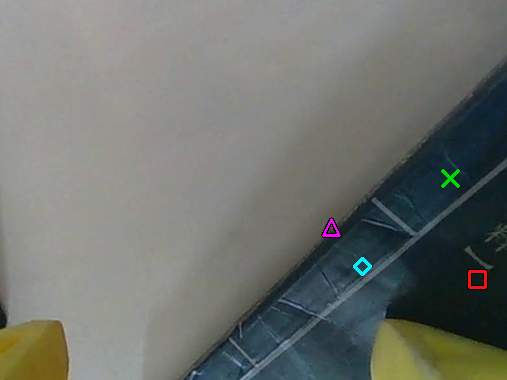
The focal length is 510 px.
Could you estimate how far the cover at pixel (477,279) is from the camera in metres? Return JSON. {"result_m": 0.086}
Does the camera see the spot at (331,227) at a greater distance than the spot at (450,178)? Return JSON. {"result": true}
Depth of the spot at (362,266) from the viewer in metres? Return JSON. {"result_m": 0.094}
